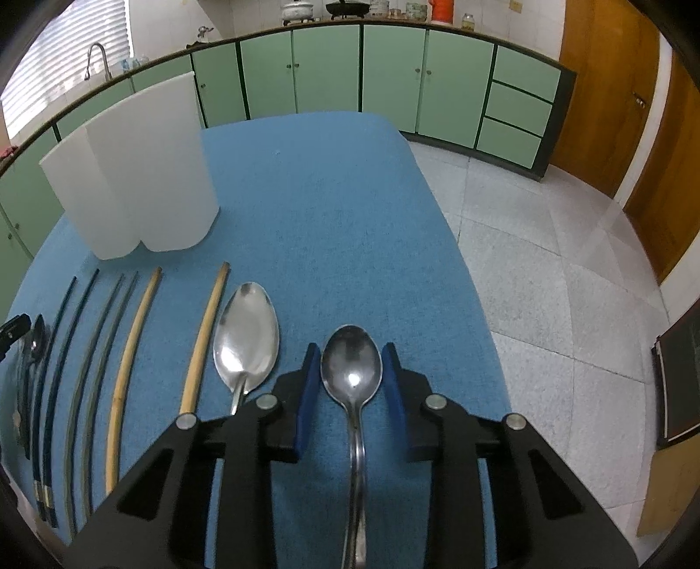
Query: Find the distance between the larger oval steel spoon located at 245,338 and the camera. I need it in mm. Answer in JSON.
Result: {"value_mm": 125}
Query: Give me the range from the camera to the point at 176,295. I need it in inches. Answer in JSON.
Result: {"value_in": 5.7}
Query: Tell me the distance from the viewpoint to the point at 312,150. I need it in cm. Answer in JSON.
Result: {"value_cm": 25.7}
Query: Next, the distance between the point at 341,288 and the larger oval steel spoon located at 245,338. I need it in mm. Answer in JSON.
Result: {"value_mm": 58}
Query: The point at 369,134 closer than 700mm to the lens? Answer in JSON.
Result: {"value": true}
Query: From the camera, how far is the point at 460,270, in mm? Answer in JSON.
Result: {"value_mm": 160}
